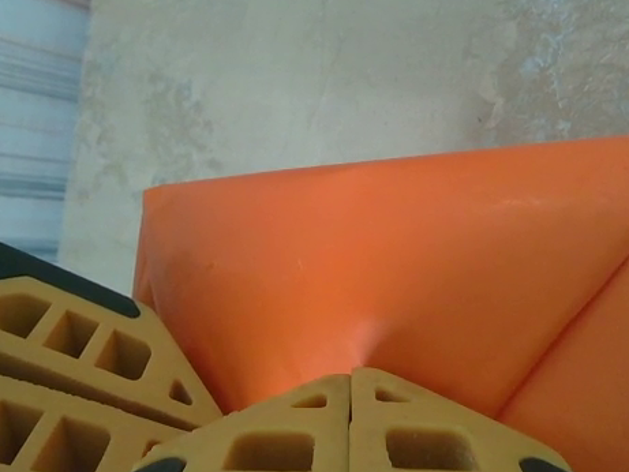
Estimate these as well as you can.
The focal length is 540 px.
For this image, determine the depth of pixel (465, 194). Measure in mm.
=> 85
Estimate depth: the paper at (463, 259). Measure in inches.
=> 3.3
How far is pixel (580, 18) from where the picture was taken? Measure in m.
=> 0.213
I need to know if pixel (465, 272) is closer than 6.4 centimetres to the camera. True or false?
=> False
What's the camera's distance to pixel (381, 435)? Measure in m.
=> 0.071
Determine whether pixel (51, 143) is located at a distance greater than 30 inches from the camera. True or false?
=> False
